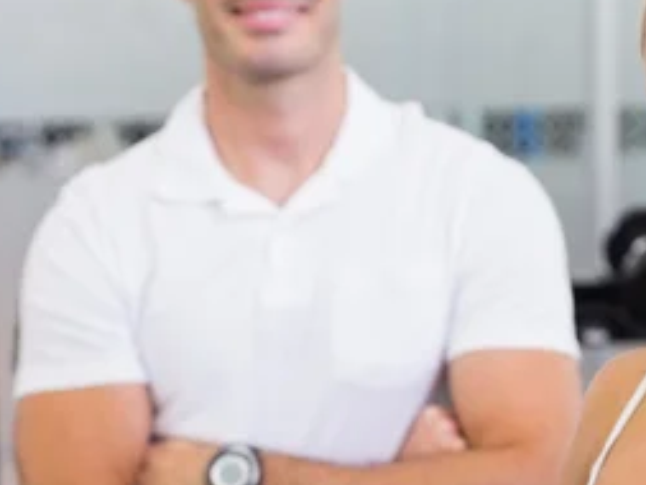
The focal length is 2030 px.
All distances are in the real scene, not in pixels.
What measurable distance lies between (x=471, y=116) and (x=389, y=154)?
2669 millimetres

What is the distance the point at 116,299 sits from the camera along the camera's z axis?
1.89 metres

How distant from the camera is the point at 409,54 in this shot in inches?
179

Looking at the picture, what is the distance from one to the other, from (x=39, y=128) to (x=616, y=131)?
1259 millimetres

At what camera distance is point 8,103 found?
4459mm

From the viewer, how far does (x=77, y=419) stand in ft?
6.17

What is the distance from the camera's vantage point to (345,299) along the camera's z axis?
1.87 meters

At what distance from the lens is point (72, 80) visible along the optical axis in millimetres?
4469

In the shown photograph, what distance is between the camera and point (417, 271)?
1881 millimetres

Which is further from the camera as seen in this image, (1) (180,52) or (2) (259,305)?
(1) (180,52)

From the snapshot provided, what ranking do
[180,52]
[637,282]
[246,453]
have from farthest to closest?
[180,52] > [637,282] > [246,453]

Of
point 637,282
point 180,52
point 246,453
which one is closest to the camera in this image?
point 246,453

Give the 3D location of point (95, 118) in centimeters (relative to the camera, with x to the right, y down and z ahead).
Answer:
(-49, -27, 448)

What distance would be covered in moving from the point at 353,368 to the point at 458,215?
0.59 feet

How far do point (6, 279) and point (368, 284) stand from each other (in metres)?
2.72

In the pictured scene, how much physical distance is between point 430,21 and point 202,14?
8.51ft

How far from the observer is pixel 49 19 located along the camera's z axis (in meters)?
4.46

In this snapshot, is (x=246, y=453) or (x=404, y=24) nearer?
(x=246, y=453)

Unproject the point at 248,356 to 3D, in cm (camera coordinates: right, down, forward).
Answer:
(-7, 10, 186)

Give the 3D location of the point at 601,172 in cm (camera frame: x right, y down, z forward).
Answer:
(60, -15, 438)

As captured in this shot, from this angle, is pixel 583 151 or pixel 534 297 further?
pixel 583 151

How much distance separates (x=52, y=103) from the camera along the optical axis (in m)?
4.47

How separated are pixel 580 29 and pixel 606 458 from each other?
348 centimetres
